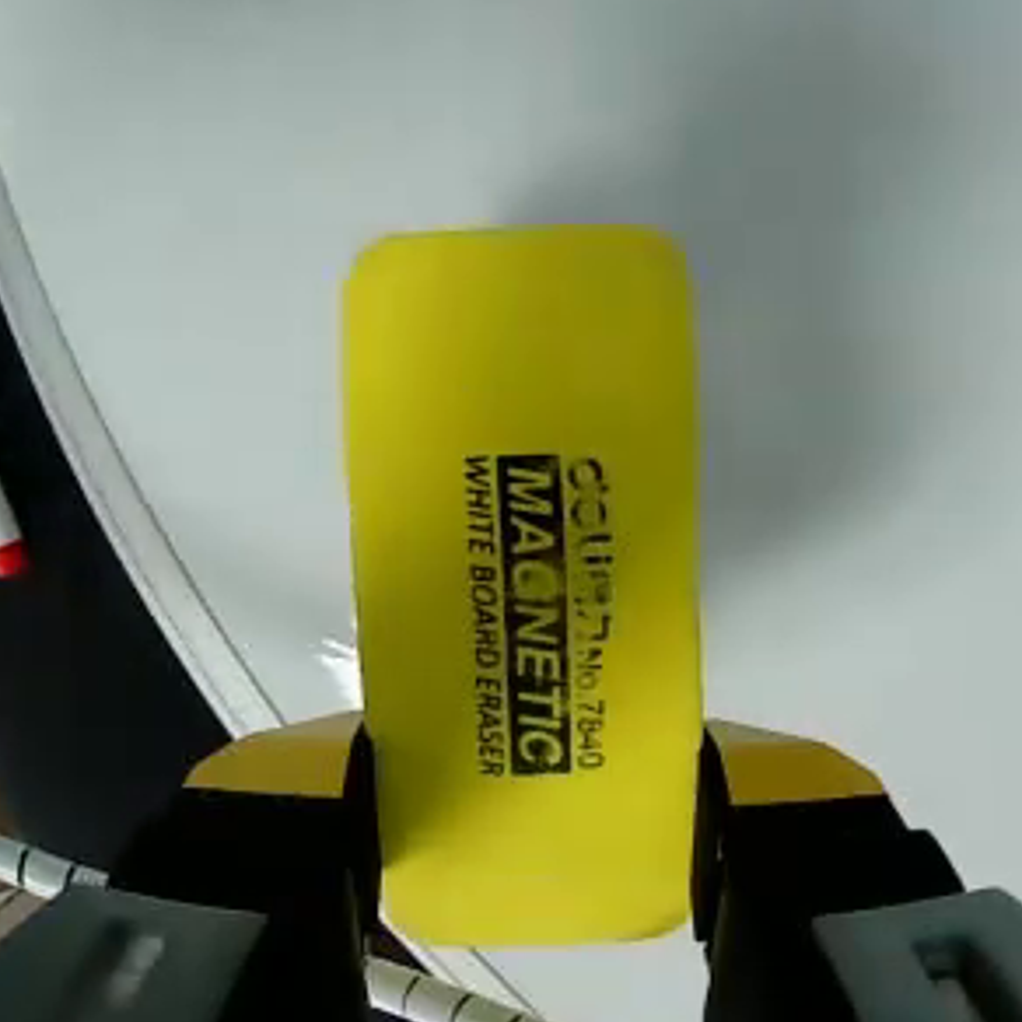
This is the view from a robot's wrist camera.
- the yellow eraser breadth: 4.2 centimetres
- the yellow eraser depth value: 9.0 centimetres
